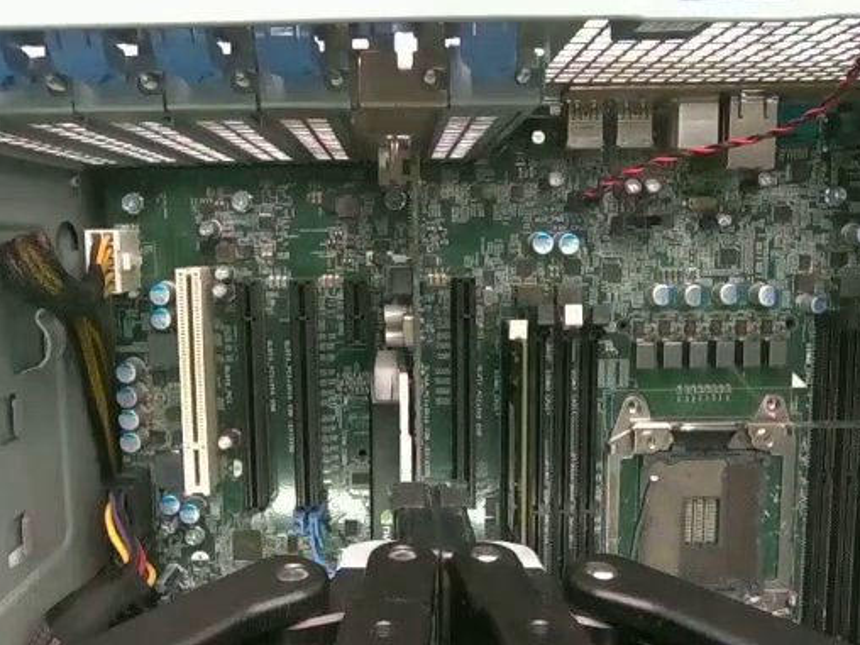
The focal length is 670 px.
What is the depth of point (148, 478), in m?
0.26
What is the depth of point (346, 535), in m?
0.26
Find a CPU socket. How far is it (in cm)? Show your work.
Location: (703, 505)
Endpoints: (607, 499), (795, 504)
Span in pixels = √((795 - 607)² + (504 - 499)²) = 188 px
Real span ≈ 7.7 cm
Distance from the camera = focal length · real span / span in pixels = 670 · 7.7 / 188 = 27.4 cm
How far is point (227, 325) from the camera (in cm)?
25.7
